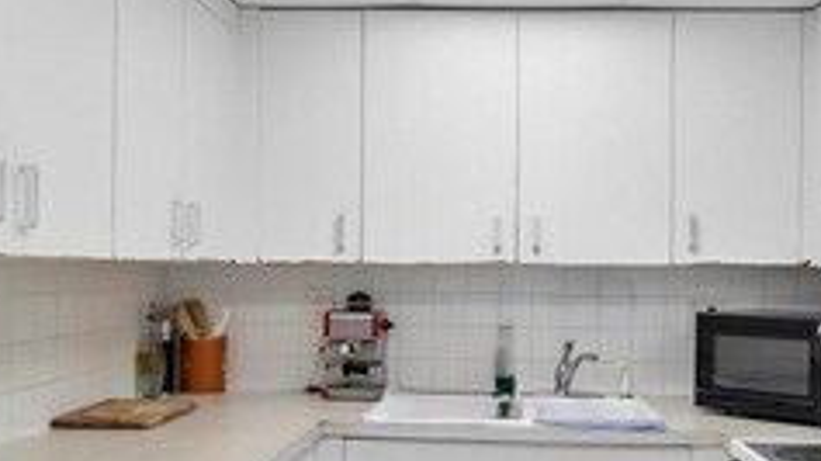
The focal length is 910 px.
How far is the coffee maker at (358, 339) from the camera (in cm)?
307.2
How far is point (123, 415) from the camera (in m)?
2.399
